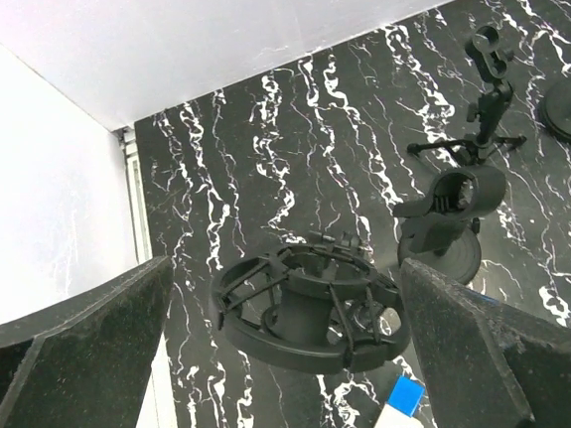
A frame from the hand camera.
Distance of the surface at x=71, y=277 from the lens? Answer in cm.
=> 52.4 centimeters.
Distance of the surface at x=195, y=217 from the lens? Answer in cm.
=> 65.2 centimeters.
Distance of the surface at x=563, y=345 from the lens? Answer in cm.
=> 6.6 centimeters.
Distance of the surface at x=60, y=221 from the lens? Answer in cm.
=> 54.2 centimeters.
